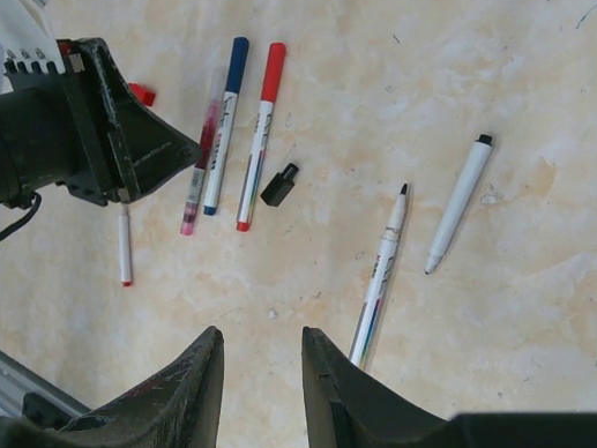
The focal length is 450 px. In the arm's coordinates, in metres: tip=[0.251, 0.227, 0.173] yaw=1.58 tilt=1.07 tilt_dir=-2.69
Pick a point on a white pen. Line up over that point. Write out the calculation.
White pen: at (479, 152)
Going straight down, the gripper lands at: (427, 315)
Error right in the image ≈ 0.034 m
Error up in the image ≈ 0.092 m
Image right, in the arm's axes = (cos(yaw), sin(yaw)) = (cos(1.58), sin(1.58)) = (-0.009, 1.000)
Image up, in the arm's axes = (-sin(yaw), cos(yaw)) = (-1.000, -0.009)
Move = error right × image right + error up × image up = 0.034 × (-0.009, 1.000) + 0.092 × (-1.000, -0.009) = (-0.092, 0.033) m
Target = tip + move = (0.251, 0.227) + (-0.092, 0.033) = (0.159, 0.260) m
Distance to move = √((-0.092)² + 0.033²) = 0.098 m
Lined up before moving (within 0.02 m)? 0.098 ≥ 0.02, so no
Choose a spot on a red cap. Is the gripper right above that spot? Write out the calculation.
Red cap: at (277, 52)
Going straight down, the gripper lands at: (427, 315)
Error right in the image ≈ -0.101 m
Error up in the image ≈ 0.189 m
Image right, in the arm's axes = (cos(yaw), sin(yaw)) = (cos(1.58), sin(1.58)) = (-0.009, 1.000)
Image up, in the arm's axes = (-sin(yaw), cos(yaw)) = (-1.000, -0.009)
Move = error right × image right + error up × image up = -0.101 × (-0.009, 1.000) + 0.189 × (-1.000, -0.009) = (-0.188, -0.103) m
Target = tip + move = (0.251, 0.227) + (-0.188, -0.103) = (0.063, 0.124) m
Distance to move = √((-0.188)² + (-0.103)²) = 0.214 m
Lined up (within 0.02 m)? 0.214 ≥ 0.02, so no
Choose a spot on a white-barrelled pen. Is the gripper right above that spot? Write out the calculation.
White-barrelled pen: at (122, 222)
Going straight down, the gripper lands at: (427, 315)
Error right in the image ≈ -0.299 m
Error up in the image ≈ 0.082 m
Image right, in the arm's axes = (cos(yaw), sin(yaw)) = (cos(1.58), sin(1.58)) = (-0.009, 1.000)
Image up, in the arm's axes = (-sin(yaw), cos(yaw)) = (-1.000, -0.009)
Move = error right × image right + error up × image up = -0.299 × (-0.009, 1.000) + 0.082 × (-1.000, -0.009) = (-0.079, -0.300) m
Target = tip + move = (0.251, 0.227) + (-0.079, -0.300) = (0.172, -0.073) m
Distance to move = √((-0.079)² + (-0.300)²) = 0.310 m
Lined up (within 0.02 m)? 0.310 ≥ 0.02, so no
